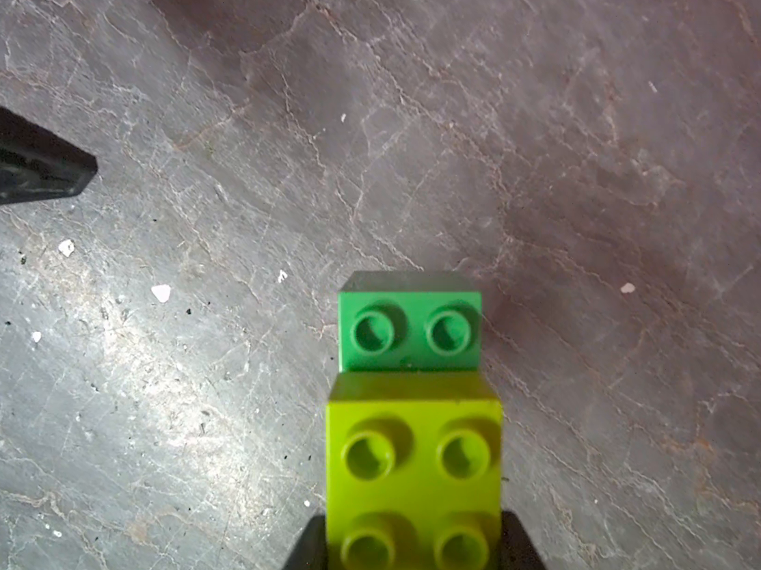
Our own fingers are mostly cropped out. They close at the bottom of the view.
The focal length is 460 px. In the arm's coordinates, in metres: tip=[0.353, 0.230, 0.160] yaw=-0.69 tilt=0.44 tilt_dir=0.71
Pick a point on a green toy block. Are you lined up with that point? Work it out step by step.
Green toy block: at (413, 426)
Spot straight below the gripper: (406, 548)
Gap right in the picture ~ 0.000 m
Gap up in the picture ~ 0.028 m
Picture right, in the arm's axes = (cos(yaw), sin(yaw)) = (cos(-0.69), sin(-0.69)) = (0.771, -0.637)
Picture up, in the arm's axes = (-sin(yaw), cos(yaw)) = (0.637, 0.771)
Move = gap right * picture right + gap up * picture up = 0.000 * (0.771, -0.637) + 0.028 * (0.637, 0.771) = (0.018, 0.022) m
Target = tip + move = (0.353, 0.230) + (0.018, 0.022) = (0.371, 0.252) m
Distance to move = sqrt(0.018**2 + 0.022**2) = 0.028 m
Lined up (within 0.02 m)? 0.028 >= 0.02, so no
